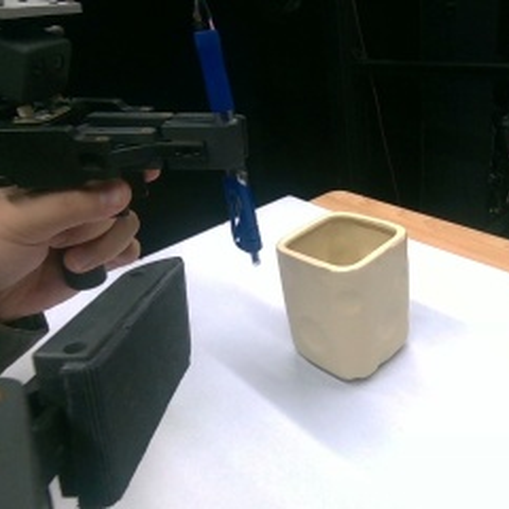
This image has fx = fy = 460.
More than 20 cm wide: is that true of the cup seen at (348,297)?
no
